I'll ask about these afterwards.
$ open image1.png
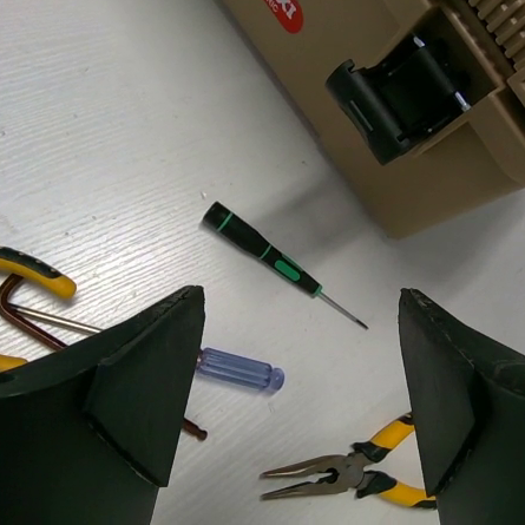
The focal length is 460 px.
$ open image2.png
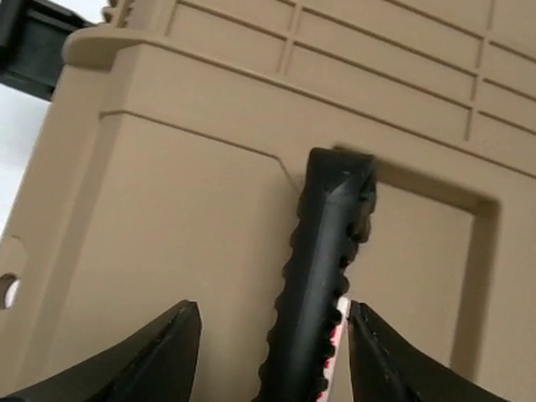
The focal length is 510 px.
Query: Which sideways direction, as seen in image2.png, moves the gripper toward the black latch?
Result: left
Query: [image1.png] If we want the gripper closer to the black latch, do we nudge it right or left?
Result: right
